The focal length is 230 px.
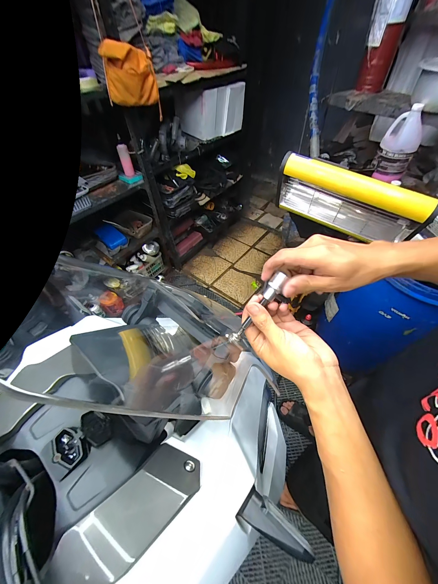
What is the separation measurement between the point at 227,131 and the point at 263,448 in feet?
5.984

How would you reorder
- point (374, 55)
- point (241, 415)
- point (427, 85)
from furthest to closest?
point (374, 55) > point (427, 85) > point (241, 415)

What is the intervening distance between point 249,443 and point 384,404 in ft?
0.646

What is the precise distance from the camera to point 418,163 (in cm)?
141.2

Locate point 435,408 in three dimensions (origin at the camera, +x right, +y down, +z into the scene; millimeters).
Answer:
(175, 94, 183)

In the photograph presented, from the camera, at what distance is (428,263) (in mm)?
265

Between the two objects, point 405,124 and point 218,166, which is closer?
point 405,124

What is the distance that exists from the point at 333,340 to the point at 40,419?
0.998 metres

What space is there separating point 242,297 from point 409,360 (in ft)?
4.685

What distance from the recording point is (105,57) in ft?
2.793

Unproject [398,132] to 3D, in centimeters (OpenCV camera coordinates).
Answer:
(78.4, -69.7, 98.8)

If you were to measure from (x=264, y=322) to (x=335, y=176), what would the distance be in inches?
21.64

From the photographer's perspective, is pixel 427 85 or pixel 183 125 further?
pixel 183 125

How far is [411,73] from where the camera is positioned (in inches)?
46.16

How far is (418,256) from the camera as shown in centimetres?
26.6

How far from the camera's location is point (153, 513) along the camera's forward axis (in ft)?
1.140

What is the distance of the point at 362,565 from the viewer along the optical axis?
0.697 ft

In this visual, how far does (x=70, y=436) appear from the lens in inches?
11.29

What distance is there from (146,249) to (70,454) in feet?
4.840

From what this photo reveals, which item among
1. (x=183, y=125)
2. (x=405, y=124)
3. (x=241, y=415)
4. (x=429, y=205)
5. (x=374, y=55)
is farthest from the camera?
(x=183, y=125)

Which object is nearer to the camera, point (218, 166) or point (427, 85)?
point (427, 85)

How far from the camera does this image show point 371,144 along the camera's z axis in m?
1.601

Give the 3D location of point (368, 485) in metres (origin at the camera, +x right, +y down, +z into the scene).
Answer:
(0.153, 0.198, 0.231)
